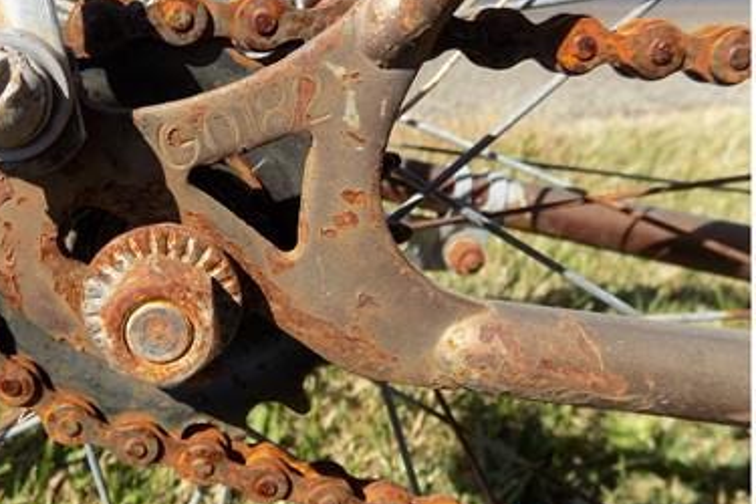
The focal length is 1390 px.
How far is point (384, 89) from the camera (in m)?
0.23
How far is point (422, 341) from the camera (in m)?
0.25
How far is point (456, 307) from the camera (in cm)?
24.9
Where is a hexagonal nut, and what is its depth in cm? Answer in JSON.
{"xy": [160, 303], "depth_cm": 23.9}
